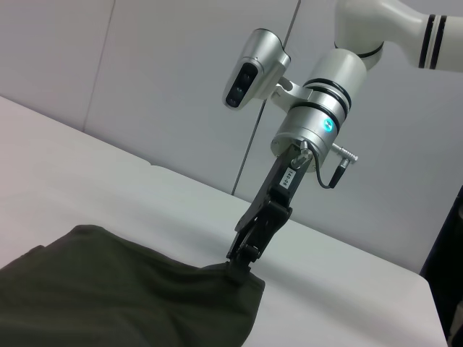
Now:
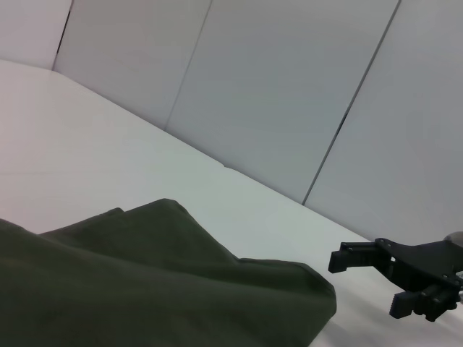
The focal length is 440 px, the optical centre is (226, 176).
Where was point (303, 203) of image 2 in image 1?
[232, 193]
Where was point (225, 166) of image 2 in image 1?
[152, 164]
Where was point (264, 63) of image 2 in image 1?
[179, 57]
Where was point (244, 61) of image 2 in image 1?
[159, 56]
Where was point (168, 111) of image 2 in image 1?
[85, 111]
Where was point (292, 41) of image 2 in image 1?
[205, 34]
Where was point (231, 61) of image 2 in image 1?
[146, 57]
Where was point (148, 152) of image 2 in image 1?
[68, 162]
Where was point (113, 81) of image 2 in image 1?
[21, 83]
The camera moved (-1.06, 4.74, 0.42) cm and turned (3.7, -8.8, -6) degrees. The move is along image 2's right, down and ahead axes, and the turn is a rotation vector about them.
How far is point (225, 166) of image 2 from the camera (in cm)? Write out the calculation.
Same point in image 1: (152, 164)
Lens distortion: small
With the camera's turn undone = (152, 164) rotated by (-3.7, 8.8, 6) degrees = (220, 188)
Shift in y = 188 - 166 = 22 px
Pixels from centre = 188 - 176 = 12 px
Depth = (focal length × move down - pixels from centre × move ahead) / shift = (440 × 4.74 - 12 × 0.42) / 22 = (2085.6 - 5.04) / 22 = 2080.56 / 22 = 94.6 cm
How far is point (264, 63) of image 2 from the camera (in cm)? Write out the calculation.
Same point in image 1: (179, 57)
Lens distortion: small
With the camera's turn undone = (179, 57) rotated by (-3.7, 8.8, 6) degrees = (258, 87)
Shift in y = 87 - 63 = 24 px
Pixels from centre = 87 - 176 = -89 px
Depth = (focal length × move down - pixels from centre × move ahead) / shift = (440 × 4.74 - (-89) × 0.42) / 24 = (2085.6 - (-37.38)) / 24 = 2122.98 / 24 = 88.5 cm
